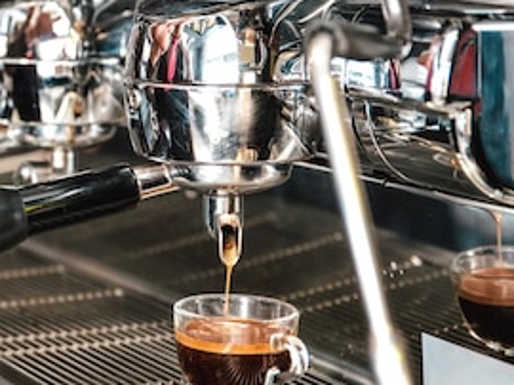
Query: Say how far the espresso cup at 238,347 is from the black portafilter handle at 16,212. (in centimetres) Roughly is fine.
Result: 14 cm
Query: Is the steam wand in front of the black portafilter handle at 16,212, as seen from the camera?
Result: yes
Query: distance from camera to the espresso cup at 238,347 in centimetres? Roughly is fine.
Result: 126 cm
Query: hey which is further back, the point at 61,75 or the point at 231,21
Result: the point at 61,75
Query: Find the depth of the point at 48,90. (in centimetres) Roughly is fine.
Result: 139 cm
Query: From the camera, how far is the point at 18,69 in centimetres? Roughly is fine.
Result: 140 cm
